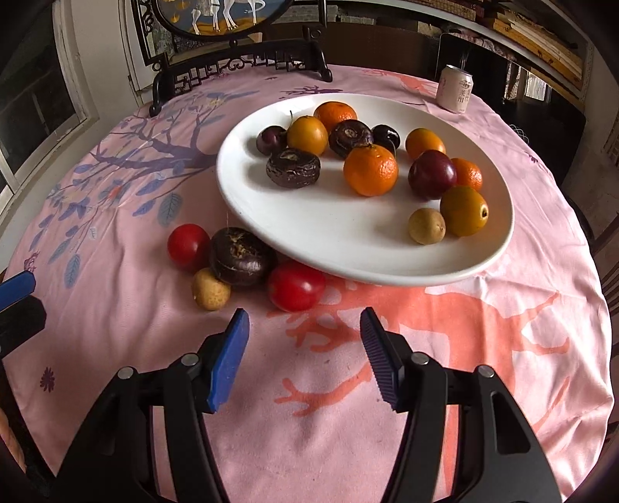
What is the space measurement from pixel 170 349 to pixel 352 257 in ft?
0.41

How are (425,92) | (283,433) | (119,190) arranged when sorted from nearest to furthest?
(283,433) → (119,190) → (425,92)

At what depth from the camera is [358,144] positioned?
0.19m

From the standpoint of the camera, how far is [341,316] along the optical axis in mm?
133

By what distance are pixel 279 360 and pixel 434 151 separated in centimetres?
18.0

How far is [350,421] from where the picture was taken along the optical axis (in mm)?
98

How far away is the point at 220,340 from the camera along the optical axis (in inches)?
3.51

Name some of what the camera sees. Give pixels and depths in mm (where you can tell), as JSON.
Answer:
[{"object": "white plate", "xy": [348, 248], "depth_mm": 150}, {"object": "red tomato", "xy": [188, 246], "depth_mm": 135}, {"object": "dark water chestnut", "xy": [242, 255]}, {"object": "drink can", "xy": [457, 89], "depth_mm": 287}, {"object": "small tan fruit", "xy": [211, 290], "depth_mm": 122}]

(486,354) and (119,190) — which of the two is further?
(119,190)

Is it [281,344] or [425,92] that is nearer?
[281,344]

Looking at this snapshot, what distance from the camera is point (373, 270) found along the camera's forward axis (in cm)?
13.2

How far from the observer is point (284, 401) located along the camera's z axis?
0.11 metres

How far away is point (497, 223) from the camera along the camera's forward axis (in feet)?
0.45

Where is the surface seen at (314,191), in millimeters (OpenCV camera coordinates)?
(6, -47, 180)

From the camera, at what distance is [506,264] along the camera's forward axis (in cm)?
14.3

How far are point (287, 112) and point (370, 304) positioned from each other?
0.709 ft

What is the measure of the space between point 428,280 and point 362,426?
82 mm

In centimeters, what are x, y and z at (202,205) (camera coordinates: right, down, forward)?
(-8.8, -4.0, 18.6)
